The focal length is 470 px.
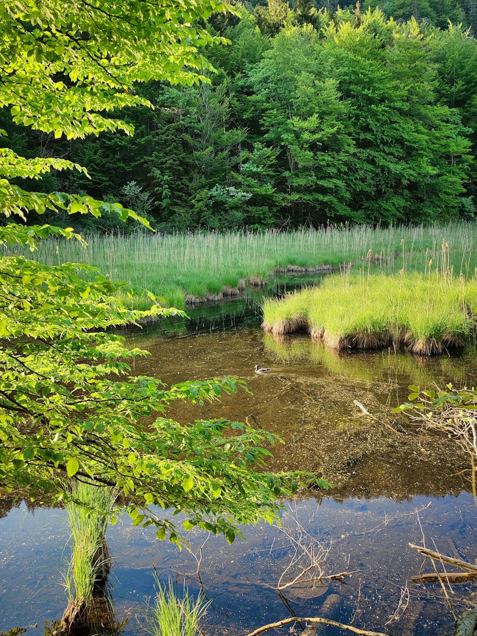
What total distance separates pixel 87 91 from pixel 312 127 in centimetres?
2350

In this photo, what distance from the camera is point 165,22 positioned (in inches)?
94.6

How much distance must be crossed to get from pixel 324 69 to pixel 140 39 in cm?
2678

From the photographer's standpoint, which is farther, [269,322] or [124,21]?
[269,322]

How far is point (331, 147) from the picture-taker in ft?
87.3

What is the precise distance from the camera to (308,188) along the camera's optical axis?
26676mm

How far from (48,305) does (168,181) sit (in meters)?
23.4

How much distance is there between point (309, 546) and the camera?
301 centimetres

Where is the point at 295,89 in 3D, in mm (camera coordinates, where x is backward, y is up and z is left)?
(-25990, 12976, -3198)

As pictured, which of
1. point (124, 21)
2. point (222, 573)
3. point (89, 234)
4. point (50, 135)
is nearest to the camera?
point (124, 21)

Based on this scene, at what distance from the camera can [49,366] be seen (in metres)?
2.36

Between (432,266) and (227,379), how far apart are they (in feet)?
38.8

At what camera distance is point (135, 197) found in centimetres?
2298

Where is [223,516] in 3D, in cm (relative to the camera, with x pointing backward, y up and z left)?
(-359, -149, 12)

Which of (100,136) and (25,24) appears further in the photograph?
(100,136)

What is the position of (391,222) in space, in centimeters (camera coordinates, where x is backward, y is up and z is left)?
(-2615, 535, -853)

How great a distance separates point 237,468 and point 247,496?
0.43 feet

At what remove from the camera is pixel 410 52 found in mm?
27013

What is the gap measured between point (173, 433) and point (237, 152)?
90.3 ft

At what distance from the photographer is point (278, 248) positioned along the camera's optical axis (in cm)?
1746

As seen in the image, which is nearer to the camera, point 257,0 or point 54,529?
point 54,529

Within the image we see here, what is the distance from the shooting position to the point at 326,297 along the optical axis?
9274 mm

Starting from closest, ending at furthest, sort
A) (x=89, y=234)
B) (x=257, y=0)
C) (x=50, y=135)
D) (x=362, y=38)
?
1. (x=89, y=234)
2. (x=50, y=135)
3. (x=362, y=38)
4. (x=257, y=0)
